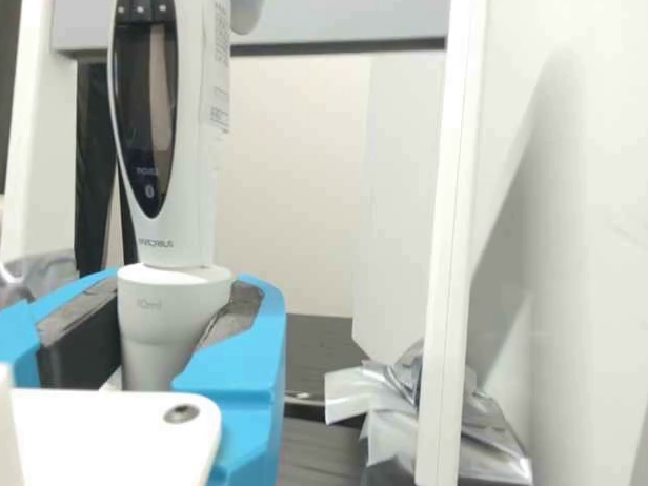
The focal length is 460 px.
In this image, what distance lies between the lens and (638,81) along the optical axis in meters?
0.23

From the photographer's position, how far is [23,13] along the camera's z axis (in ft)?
0.98

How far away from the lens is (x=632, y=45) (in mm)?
230

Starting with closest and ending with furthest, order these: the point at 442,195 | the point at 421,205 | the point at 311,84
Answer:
the point at 442,195 < the point at 421,205 < the point at 311,84

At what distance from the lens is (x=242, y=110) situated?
109.6 cm

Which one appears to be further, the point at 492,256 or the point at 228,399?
the point at 492,256

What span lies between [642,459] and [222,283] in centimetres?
24.6

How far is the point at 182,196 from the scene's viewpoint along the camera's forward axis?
10.5 cm

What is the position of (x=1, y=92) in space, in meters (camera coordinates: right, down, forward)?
(-0.620, -0.291, 0.902)

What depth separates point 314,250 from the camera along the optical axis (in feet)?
3.66

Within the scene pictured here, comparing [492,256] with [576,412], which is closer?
[576,412]

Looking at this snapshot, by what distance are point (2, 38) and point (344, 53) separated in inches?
36.52

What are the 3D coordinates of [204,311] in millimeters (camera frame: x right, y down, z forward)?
(-28, 16, 109)

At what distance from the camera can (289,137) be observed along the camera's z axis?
3.538 ft

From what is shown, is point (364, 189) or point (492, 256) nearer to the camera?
point (492, 256)

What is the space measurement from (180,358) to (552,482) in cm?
27.2

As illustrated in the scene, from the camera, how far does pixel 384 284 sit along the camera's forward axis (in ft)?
1.56

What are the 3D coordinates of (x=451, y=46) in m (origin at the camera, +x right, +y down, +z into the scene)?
(0.067, -0.103, 0.241)

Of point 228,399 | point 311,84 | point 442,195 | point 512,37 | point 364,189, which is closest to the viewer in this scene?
point 228,399

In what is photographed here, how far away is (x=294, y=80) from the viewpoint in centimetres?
105.0

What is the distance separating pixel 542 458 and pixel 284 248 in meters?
0.89

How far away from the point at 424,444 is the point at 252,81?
996 mm

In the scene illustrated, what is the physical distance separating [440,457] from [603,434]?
98 millimetres
